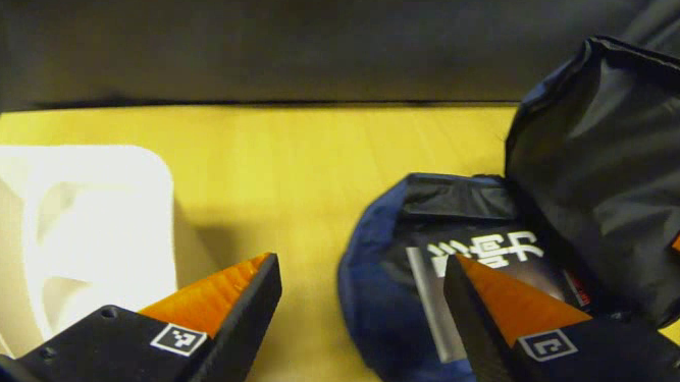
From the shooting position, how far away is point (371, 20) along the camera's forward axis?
1.063ft

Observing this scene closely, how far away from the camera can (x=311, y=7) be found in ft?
0.958

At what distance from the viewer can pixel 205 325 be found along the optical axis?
93 mm

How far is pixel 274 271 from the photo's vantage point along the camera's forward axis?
0.152m

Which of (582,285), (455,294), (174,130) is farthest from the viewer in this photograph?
(174,130)

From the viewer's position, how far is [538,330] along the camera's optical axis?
0.081 meters

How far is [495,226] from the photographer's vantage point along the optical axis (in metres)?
0.337

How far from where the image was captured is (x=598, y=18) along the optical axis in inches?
13.63

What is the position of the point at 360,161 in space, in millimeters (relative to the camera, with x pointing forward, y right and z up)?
(457, 29, 47)

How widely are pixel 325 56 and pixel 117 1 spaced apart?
10.33 inches

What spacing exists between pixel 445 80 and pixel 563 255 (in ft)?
1.108

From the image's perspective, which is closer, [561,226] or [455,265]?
[455,265]

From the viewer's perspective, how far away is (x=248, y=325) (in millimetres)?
109

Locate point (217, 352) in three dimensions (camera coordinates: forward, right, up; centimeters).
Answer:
(8.1, -3.6, -5.6)

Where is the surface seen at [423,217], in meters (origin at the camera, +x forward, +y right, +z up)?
(0.346, 0.089, -0.035)

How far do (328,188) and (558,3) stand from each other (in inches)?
17.97

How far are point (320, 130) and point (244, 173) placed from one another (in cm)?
13.5

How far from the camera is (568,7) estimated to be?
0.325 meters

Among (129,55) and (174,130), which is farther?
(174,130)

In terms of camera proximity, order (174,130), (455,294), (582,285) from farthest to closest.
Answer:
(174,130) > (582,285) > (455,294)

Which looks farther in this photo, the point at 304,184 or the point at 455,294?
the point at 304,184

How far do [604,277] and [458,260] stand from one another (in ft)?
0.774

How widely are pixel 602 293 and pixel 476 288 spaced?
26.2 cm
